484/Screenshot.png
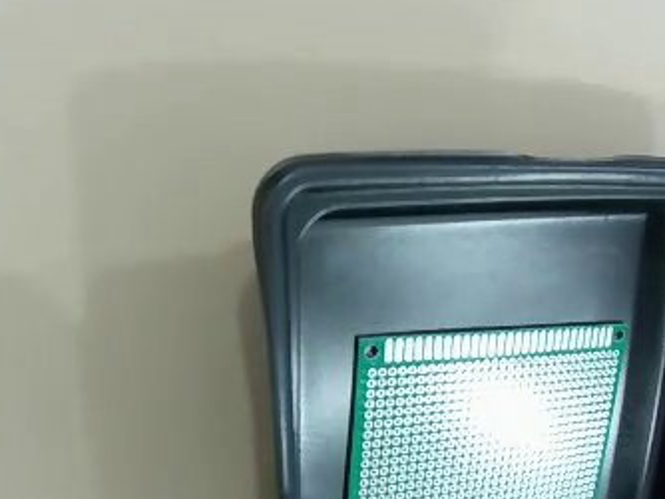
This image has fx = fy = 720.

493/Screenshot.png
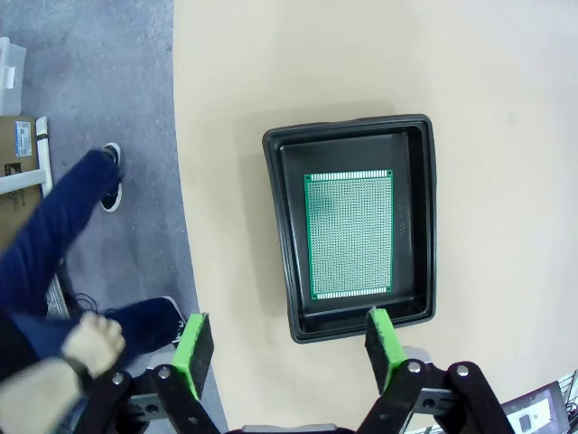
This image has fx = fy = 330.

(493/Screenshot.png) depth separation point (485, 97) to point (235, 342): 2.3 inches
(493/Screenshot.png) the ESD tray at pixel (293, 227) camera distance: 11.3 inches
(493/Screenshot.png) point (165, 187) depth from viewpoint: 44.3 inches
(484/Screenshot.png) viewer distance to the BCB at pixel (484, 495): 6.4 inches
